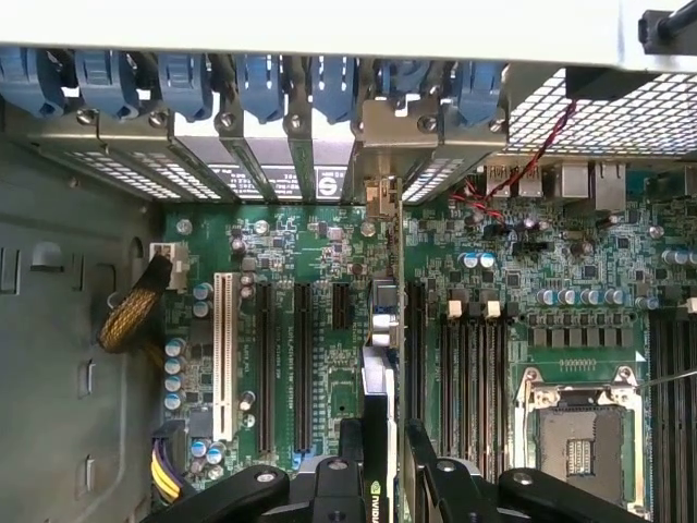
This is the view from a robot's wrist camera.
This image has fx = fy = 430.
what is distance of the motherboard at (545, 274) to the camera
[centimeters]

Approximately 24.5 cm

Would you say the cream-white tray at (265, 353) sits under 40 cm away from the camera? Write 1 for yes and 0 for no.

Not in the image

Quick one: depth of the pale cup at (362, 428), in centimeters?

Not in this picture

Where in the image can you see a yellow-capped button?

Not in this picture

